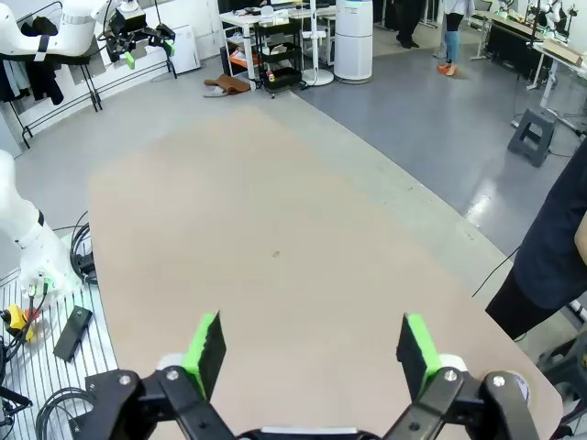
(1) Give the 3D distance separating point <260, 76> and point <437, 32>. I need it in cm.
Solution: 362.1
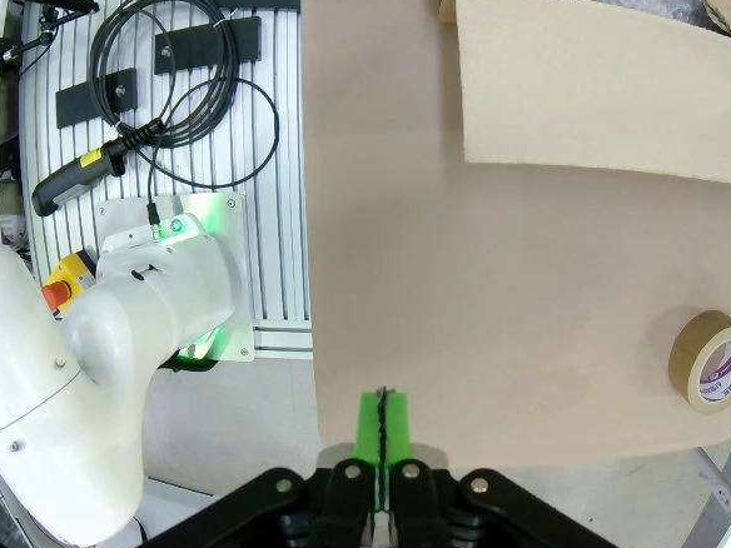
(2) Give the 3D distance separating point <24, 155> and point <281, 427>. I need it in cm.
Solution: 112.8
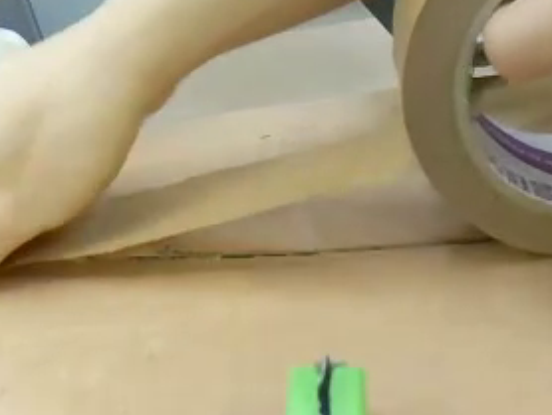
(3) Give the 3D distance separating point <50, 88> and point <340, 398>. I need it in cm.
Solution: 15.5
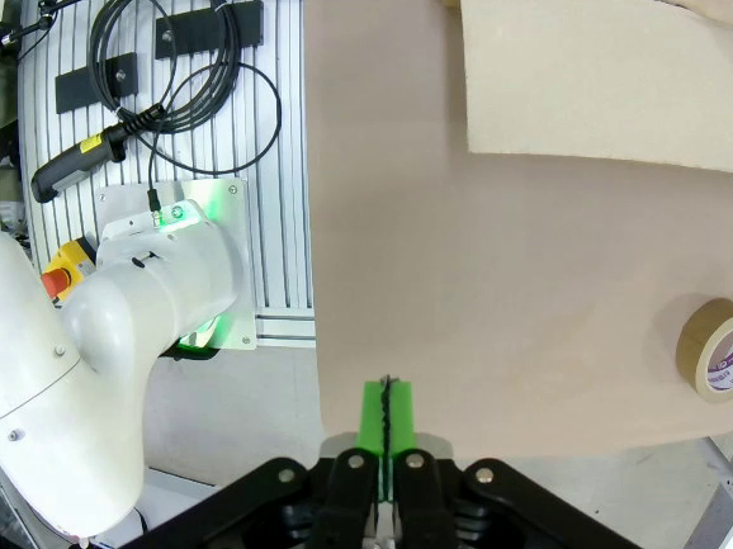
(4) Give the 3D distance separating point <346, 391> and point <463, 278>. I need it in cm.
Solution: 17.0
